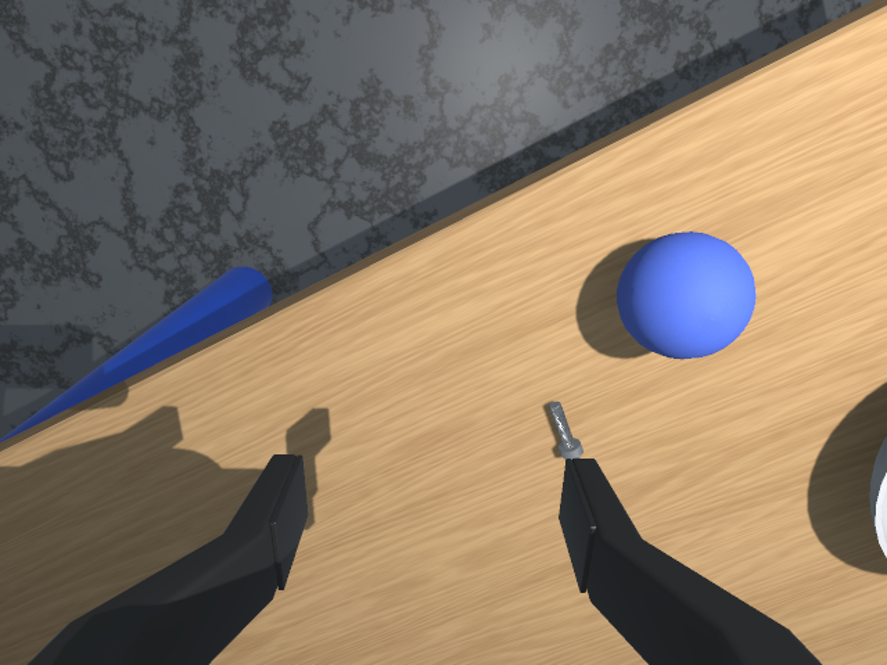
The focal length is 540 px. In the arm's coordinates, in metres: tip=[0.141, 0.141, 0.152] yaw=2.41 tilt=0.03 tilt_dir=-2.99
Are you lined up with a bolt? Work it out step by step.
Bolt: pixel (564, 431)
Going straight down, the gripper lands at: (432, 277)
Gap right in the image ≈ 0.068 m
Gap up in the image ≈ -0.077 m
Image right, in the arm's axes = (cos(yaw), sin(yaw)) = (cos(2.41), sin(2.41)) = (-0.744, 0.668)
Image up, in the arm's axes = (-sin(yaw), cos(yaw)) = (-0.668, -0.744)
Move = gap right · image right + gap up · image up = 0.068 · (-0.744, 0.668) + (-0.077) · (-0.668, -0.744) = (0.001, 0.103) m
New position = tip + move = (0.141, 0.141) + (0.001, 0.103) = (0.142, 0.244) m
Distance to move = √(0.001² + 0.103²) = 0.103 m
Lined up (within 0.02 m)? 0.103 ≥ 0.02, so no
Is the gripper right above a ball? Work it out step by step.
Ball: pixel (686, 295)
Going straight down, the gripper lands at: (432, 277)
Gap right in the image ≈ 0.095 m
Gap up in the image ≈ 0.008 m (as if seen from straight overhead; perspective puts the point's pixel below the landing spot)
Image right, in the arm's axes = (cos(yaw), sin(yaw)) = (cos(2.41), sin(2.41)) = (-0.744, 0.668)
Image up, in the arm's axes = (-sin(yaw), cos(yaw)) = (-0.668, -0.744)
Move = gap right · image right + gap up · image up = 0.095 · (-0.744, 0.668) + 0.008 · (-0.668, -0.744) = (-0.076, 0.058) m
New position = tip + move = (0.141, 0.141) + (-0.076, 0.058) = (0.065, 0.199) m
Distance to move = √((-0.076)² + 0.058²) = 0.096 m
Lined up (within 0.02 m)? 0.096 ≥ 0.02, so no
